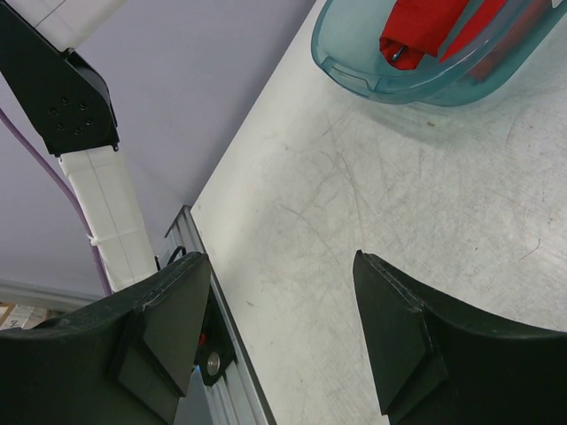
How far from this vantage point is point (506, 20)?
9.25 inches

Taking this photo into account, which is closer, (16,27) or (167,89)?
(16,27)

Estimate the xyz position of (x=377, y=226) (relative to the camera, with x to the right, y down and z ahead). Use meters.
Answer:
(0.099, 0.015, 0.360)

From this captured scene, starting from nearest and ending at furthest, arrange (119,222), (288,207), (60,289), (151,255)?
(119,222)
(151,255)
(288,207)
(60,289)

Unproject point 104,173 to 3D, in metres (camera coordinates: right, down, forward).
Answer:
(-0.180, -0.038, 0.351)

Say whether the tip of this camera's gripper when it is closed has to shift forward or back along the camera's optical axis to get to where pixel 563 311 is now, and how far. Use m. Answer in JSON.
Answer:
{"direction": "forward", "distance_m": 0.076}

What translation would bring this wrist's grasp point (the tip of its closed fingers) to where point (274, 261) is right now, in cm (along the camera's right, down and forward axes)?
(-0.7, 4.9, 32.0)

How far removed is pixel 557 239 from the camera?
24.1cm

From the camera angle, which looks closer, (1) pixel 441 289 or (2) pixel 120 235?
(1) pixel 441 289

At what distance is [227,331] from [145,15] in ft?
1.683

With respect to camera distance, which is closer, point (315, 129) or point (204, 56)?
point (315, 129)

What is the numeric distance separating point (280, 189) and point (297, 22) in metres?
0.362

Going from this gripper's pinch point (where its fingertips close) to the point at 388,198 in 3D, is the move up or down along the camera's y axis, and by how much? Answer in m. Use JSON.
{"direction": "up", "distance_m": 0.032}

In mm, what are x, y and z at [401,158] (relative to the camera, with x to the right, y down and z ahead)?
(127, -56, 367)

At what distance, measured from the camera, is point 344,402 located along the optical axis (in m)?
0.321

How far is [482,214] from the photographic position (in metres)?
0.285

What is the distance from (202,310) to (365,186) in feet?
0.955

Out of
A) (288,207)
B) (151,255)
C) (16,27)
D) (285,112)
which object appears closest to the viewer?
(16,27)

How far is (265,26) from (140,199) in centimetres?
42.0

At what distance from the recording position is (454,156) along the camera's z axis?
322 mm

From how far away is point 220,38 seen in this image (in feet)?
2.041

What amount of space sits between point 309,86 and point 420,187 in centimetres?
28.8

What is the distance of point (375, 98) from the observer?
0.320m

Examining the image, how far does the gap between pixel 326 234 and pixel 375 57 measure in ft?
0.775

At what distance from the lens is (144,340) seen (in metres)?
0.081

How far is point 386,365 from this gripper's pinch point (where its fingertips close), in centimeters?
6.3

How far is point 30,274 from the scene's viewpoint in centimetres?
70.2
